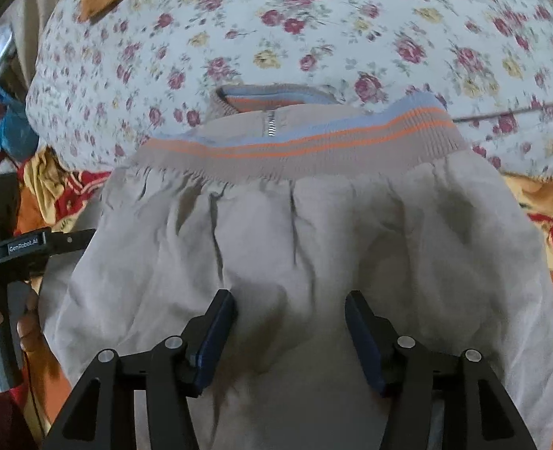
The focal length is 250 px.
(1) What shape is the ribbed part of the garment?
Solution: It's a long, narrow band that curves slightly.
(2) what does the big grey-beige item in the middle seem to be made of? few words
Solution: soft woven fabric
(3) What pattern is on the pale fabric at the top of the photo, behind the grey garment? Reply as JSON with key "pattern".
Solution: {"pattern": "floral"}
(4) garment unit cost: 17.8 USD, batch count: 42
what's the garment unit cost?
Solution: The garment unit cost is 17.8 USD.
(5) Which is closer to where the photo was taken from, the ribbed orange-striped hem at (303, 150) or the point at (107, 81)?
Solution: ribbed orange-striped hem at (303, 150)
